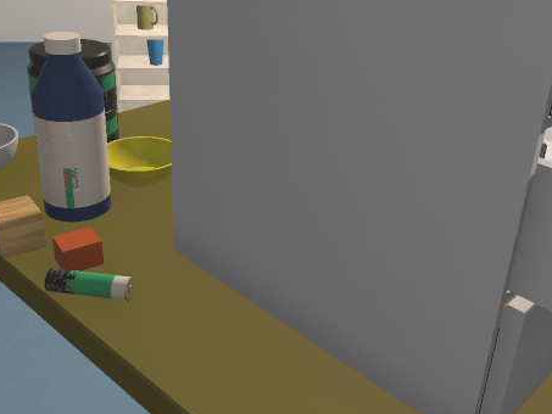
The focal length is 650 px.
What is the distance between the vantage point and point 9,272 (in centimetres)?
56.5

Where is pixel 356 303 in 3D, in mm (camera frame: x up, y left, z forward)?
(-65, -54, 441)

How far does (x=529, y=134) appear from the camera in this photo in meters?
0.313

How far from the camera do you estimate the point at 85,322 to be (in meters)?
0.499

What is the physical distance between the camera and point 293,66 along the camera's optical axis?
41.3cm

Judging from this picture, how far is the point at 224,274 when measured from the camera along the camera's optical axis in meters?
0.544

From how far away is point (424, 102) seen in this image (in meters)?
0.351

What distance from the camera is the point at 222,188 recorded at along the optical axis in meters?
0.508

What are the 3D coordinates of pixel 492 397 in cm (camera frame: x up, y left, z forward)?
(-11.4, -13.0, 39.5)

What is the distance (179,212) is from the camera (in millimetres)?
564

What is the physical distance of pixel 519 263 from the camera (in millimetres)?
354
